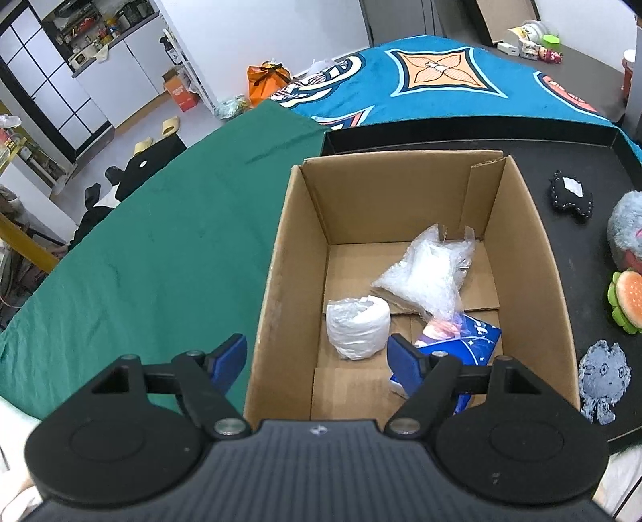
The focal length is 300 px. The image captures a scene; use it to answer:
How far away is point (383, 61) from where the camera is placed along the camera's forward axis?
451mm

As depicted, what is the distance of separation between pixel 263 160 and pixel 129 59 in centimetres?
235.0

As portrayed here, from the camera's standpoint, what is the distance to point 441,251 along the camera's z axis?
0.19 m

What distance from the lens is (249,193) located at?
14.73 inches

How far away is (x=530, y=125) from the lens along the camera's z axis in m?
0.26

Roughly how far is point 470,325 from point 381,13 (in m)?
1.62

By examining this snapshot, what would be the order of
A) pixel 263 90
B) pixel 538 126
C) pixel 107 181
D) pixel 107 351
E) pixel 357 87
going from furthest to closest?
1. pixel 107 181
2. pixel 263 90
3. pixel 357 87
4. pixel 107 351
5. pixel 538 126

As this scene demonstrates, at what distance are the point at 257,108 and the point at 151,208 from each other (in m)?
0.26

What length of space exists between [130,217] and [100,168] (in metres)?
2.07

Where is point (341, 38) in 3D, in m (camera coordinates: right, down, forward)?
(0.131, -1.227, 1.251)

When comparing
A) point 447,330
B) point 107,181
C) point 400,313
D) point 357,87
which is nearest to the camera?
point 447,330

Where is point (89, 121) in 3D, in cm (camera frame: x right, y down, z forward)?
(-226.7, -145.0, 205.5)

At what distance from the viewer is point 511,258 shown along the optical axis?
0.18m

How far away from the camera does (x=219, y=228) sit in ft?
1.18

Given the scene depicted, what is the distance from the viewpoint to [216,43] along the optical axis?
3.327ft

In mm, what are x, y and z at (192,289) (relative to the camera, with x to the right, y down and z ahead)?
(-144, 26, 324)

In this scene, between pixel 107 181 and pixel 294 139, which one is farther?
pixel 107 181

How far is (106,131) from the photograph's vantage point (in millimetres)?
2187

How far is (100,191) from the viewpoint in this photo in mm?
1578

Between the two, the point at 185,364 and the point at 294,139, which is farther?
the point at 294,139

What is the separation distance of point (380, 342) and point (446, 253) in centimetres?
7.7

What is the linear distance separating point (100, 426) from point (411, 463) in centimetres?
6.8

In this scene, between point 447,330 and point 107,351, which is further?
point 107,351
